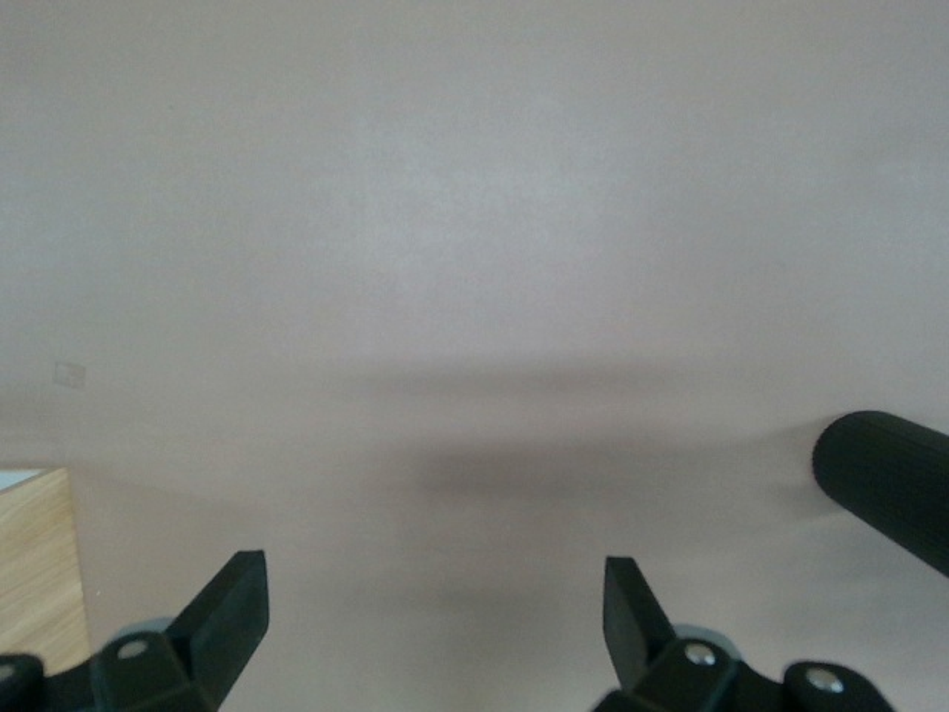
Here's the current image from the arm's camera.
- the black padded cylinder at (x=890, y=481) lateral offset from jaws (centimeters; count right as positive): 32.4
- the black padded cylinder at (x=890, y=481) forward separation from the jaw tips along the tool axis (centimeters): 25.6
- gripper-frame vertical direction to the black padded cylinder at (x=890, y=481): down
